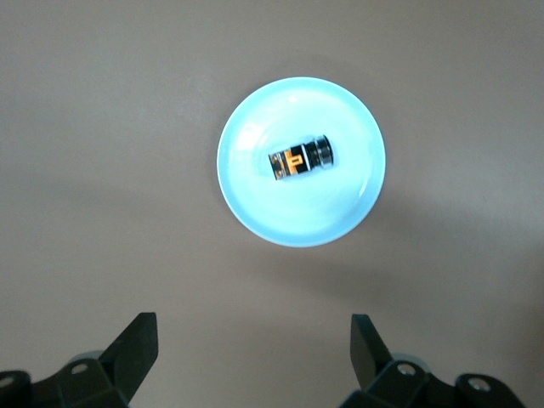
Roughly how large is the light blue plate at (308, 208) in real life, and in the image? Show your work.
True size ≈ 18.9 cm
Edge pixels: (300, 77), (300, 246)
Size in the image = 246 - 77 = 169 px
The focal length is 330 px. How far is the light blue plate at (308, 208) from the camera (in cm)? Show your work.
Distance = focal length * true size / size in the image = 330 * 18.9 / 169 = 36.9 cm
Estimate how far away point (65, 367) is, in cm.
10.5
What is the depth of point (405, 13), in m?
0.356
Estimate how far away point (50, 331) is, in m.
0.417
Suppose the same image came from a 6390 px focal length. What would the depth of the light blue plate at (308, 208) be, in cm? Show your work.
Distance = focal length * true size / size in the image = 6390 * 18.9 / 169 = 714.6 cm
